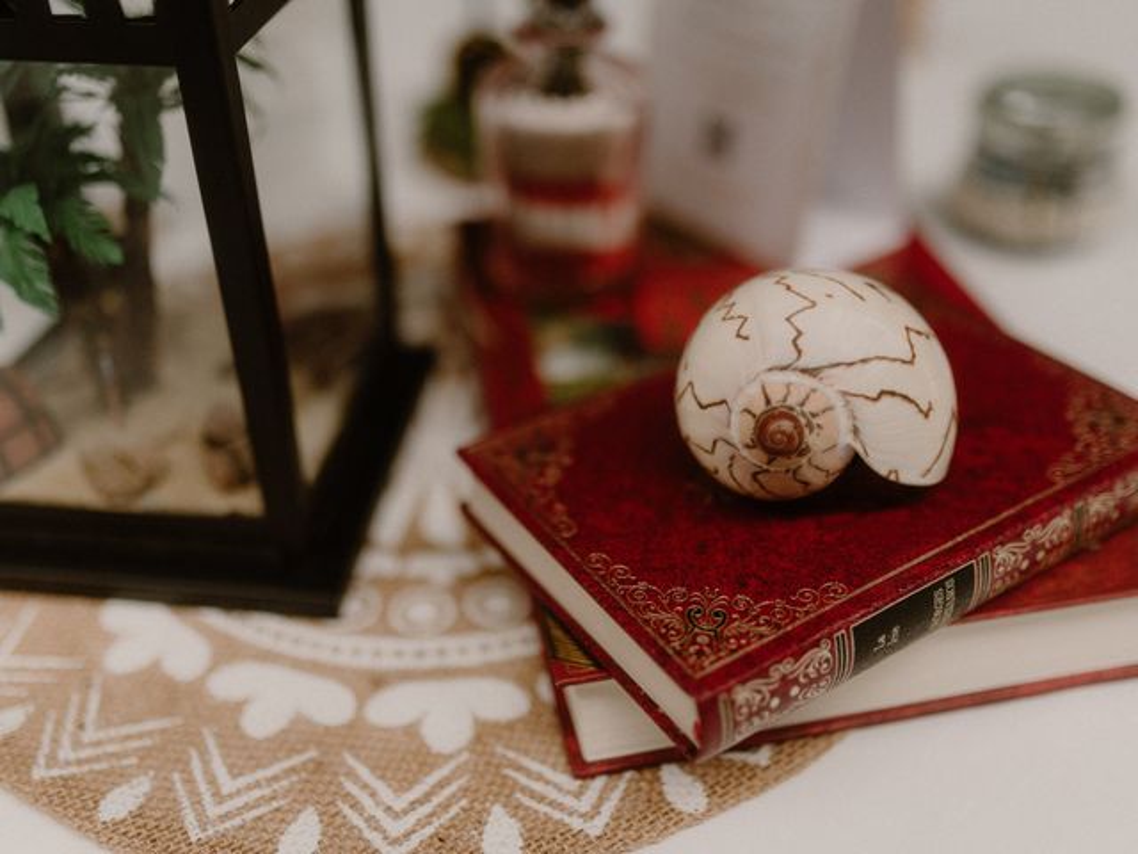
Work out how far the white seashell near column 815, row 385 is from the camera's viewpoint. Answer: 47cm
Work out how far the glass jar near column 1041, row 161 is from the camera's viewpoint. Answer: 69cm
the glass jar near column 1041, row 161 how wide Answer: 7cm
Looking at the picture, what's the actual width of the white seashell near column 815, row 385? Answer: 8cm
